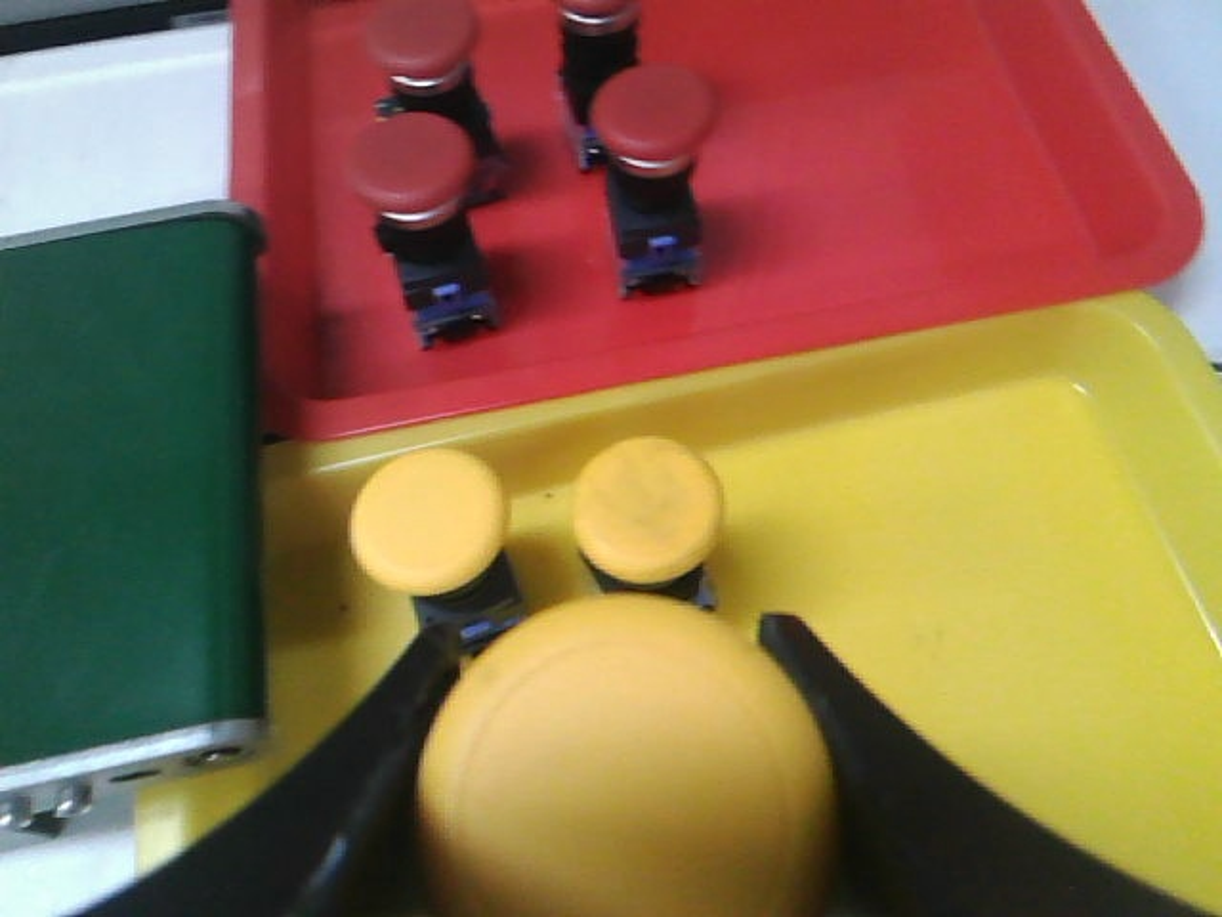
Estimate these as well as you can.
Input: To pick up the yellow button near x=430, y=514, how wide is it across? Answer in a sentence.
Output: The real-world width of the yellow button near x=430, y=514 is close to 3.8 cm.
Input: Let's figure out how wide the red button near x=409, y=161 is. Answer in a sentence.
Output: Measured across, the red button near x=409, y=161 comes to 3.7 cm.
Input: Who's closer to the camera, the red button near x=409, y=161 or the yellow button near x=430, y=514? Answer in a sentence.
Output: Of the yellow button near x=430, y=514 and the red button near x=409, y=161, the one nearer the lens is the yellow button.
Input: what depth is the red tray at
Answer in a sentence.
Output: The red tray has a depth from the camera of 37.4 cm.
